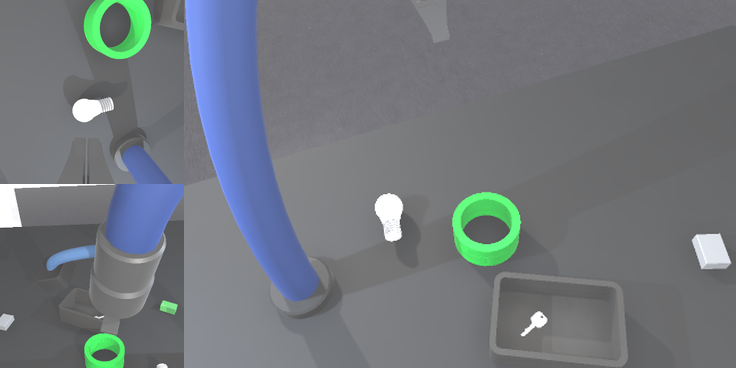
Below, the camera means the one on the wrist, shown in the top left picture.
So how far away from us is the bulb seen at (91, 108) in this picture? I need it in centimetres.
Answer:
Somewhere near 36.9 centimetres.
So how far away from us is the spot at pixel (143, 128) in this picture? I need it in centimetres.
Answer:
Somewhere near 47.2 centimetres.
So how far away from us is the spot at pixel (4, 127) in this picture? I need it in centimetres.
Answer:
Somewhere near 37.2 centimetres.
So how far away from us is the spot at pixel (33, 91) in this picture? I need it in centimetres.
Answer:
Somewhere near 36.6 centimetres.
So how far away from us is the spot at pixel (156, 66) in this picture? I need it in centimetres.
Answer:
Somewhere near 42.5 centimetres.
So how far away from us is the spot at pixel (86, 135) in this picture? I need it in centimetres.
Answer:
Somewhere near 43.2 centimetres.
